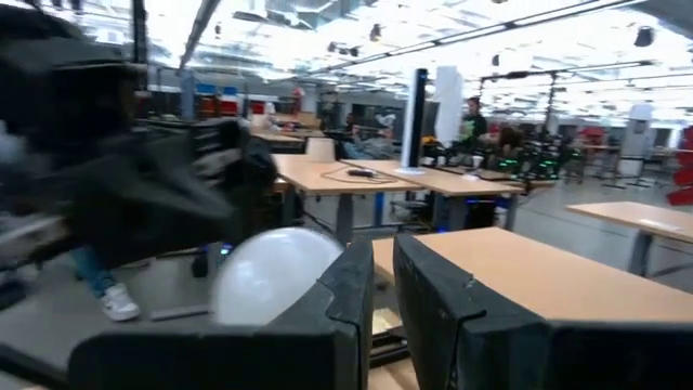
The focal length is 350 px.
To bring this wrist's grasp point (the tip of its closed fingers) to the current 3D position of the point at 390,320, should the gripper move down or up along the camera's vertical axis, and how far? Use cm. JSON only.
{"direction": "down", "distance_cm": 28.6}

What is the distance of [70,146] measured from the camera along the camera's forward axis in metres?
0.186

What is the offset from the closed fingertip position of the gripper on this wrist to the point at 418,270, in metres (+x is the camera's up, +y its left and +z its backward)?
(0.001, -0.006, 0.030)

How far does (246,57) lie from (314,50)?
97.1 centimetres

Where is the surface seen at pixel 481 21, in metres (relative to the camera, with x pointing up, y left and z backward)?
(2.237, -1.793, -4.601)

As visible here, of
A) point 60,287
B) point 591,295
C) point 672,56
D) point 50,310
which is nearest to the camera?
point 591,295

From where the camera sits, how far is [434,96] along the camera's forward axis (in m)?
3.904

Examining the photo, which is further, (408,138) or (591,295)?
(408,138)

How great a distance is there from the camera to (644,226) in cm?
180.0

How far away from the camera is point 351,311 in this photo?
2.43 inches

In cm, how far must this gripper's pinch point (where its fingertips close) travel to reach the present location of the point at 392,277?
89.0

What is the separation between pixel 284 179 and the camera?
7.021 ft

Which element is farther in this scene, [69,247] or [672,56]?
[672,56]

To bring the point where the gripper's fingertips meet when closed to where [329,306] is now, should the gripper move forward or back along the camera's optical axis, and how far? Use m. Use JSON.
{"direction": "back", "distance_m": 0.046}

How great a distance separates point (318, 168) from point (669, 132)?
461.4 centimetres

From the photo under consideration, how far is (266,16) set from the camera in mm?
4877

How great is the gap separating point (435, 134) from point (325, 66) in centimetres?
211.4

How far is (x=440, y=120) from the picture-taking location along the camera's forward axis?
3.911 m

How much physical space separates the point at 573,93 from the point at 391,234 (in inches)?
126.75

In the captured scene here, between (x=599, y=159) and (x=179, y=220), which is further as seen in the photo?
(x=599, y=159)

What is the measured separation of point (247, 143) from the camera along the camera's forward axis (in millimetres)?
276

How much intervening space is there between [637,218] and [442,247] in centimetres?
150.3

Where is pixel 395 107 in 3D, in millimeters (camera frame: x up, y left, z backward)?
(1174, -713, -4956)

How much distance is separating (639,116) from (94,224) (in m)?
5.909

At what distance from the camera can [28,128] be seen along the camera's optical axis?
0.595 ft

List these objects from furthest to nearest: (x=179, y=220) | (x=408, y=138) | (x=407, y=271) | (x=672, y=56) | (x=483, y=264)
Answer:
(x=672, y=56)
(x=408, y=138)
(x=483, y=264)
(x=179, y=220)
(x=407, y=271)

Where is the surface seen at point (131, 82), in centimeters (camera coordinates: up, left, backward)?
(6.2, 12.2, -20.0)
